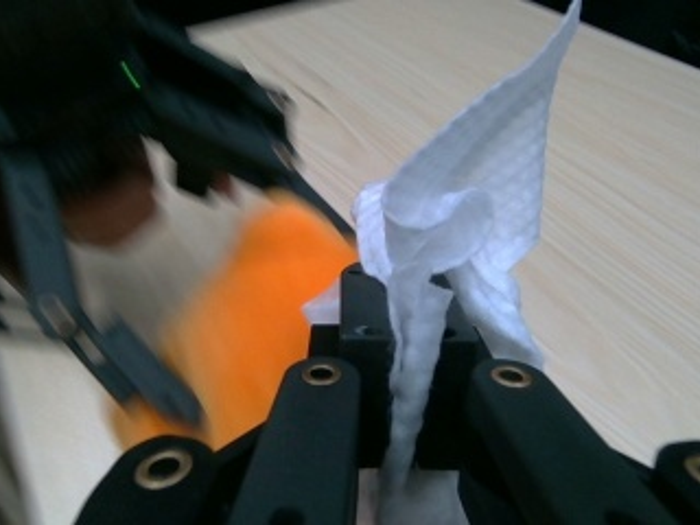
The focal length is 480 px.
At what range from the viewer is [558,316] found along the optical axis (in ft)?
0.833

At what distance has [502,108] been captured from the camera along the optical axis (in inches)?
3.69

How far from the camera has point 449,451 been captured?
81 millimetres

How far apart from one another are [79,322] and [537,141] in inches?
4.47

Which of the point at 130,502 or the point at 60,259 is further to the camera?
the point at 60,259

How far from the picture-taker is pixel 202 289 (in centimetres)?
25.9

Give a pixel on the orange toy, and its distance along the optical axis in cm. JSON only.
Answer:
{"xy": [254, 313], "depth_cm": 11.7}

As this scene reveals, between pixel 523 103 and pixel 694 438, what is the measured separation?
0.199 m

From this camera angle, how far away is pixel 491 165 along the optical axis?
0.320ft

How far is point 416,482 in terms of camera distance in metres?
0.081

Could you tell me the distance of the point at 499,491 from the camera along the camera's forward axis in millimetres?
61

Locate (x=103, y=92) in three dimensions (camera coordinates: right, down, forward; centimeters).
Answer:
(-7.2, -4.9, 13.6)

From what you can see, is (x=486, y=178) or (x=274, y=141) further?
(x=274, y=141)

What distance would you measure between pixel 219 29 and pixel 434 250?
0.487 meters

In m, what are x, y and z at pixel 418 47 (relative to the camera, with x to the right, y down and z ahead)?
(0.068, -0.215, 0.474)

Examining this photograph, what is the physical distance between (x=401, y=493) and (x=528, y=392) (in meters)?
0.030

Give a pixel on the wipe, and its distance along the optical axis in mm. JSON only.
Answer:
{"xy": [469, 219], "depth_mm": 96}

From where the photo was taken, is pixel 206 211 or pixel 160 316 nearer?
pixel 160 316

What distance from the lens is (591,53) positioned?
0.478 meters
